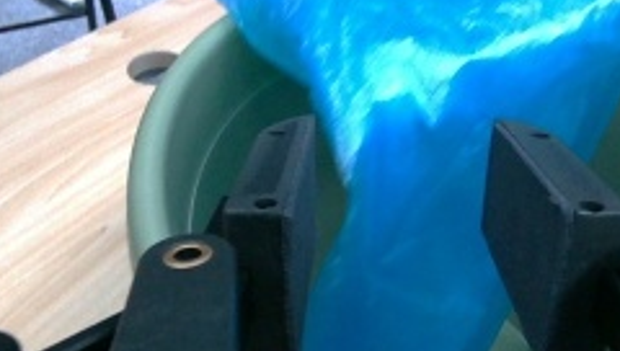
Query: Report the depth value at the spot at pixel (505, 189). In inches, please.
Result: I'd estimate 3.7 inches.
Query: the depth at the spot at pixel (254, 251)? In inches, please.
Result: About 3.0 inches from the camera.
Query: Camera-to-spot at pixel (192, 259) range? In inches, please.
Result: Roughly 2.9 inches from the viewpoint.
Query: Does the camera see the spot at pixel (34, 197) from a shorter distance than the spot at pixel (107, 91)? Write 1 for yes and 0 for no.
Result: 1
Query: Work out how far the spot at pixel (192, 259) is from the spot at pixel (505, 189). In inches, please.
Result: Straight line: 2.1 inches.
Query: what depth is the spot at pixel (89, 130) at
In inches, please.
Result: It's about 17.1 inches away.
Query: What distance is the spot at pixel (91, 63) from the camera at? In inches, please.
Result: It's 19.4 inches away.
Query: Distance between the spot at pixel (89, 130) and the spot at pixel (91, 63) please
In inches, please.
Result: Roughly 3.5 inches.
